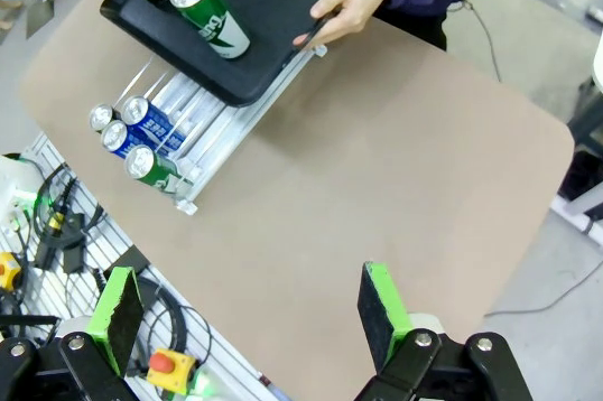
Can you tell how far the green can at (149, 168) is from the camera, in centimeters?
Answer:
58.1 cm
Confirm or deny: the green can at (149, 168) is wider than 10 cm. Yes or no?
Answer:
No
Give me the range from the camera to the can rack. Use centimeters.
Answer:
72.8 cm
